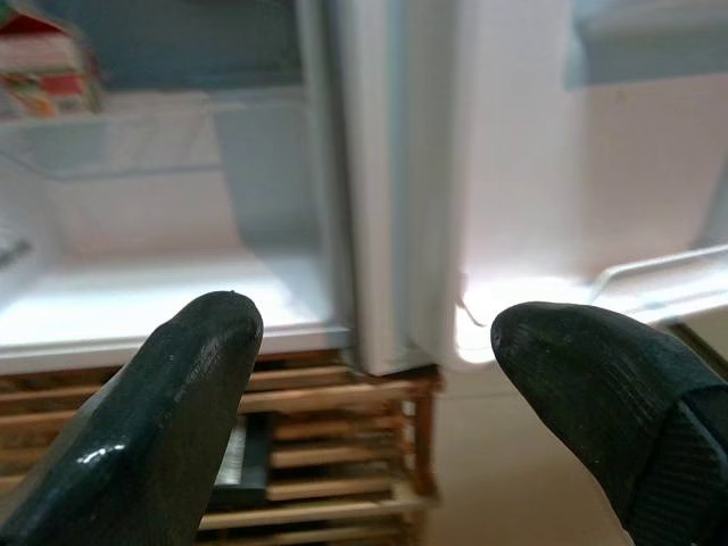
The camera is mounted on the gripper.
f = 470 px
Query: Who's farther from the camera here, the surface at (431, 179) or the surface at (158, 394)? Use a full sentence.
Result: Ranking the surface at (431, 179) and the surface at (158, 394) by depth, the farther comes out as the surface at (431, 179).
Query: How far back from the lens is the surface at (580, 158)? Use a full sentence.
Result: Measured from the camera, the surface at (580, 158) is 31.8 centimetres away.
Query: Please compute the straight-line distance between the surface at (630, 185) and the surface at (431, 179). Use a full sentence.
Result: A straight line from the surface at (630, 185) to the surface at (431, 179) would be 15.4 centimetres long.
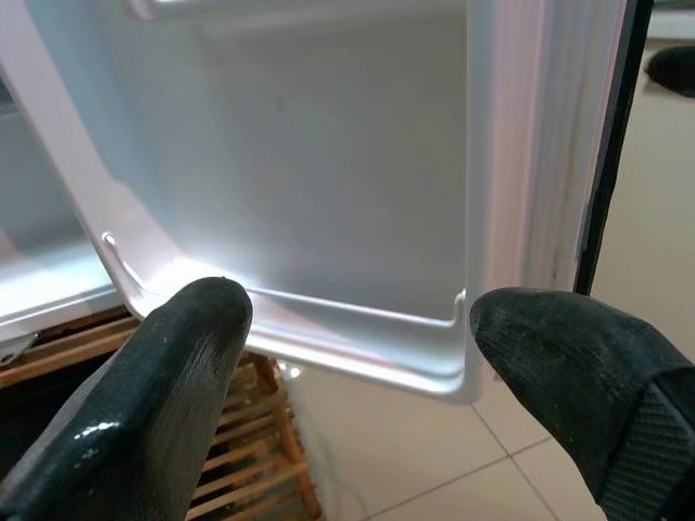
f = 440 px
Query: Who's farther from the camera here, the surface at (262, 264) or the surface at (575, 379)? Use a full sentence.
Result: Ranking the surface at (262, 264) and the surface at (575, 379) by depth, the farther comes out as the surface at (262, 264).
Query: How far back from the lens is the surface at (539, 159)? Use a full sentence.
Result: Measured from the camera, the surface at (539, 159) is 22.9 centimetres away.
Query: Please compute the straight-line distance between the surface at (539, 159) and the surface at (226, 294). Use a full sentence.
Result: A straight line from the surface at (539, 159) to the surface at (226, 294) would be 19.4 centimetres long.
